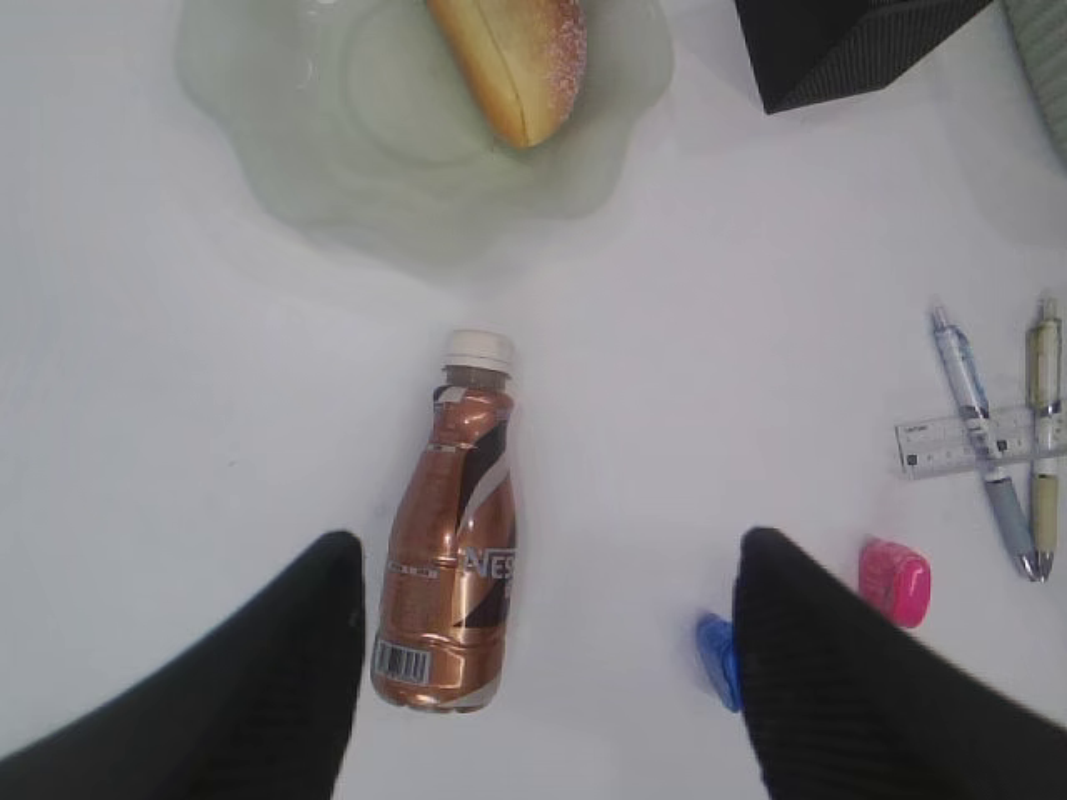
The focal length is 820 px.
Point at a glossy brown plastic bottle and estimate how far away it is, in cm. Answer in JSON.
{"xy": [454, 552], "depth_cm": 34.8}
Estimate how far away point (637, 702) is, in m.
0.406
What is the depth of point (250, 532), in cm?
39.4
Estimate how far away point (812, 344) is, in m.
0.431
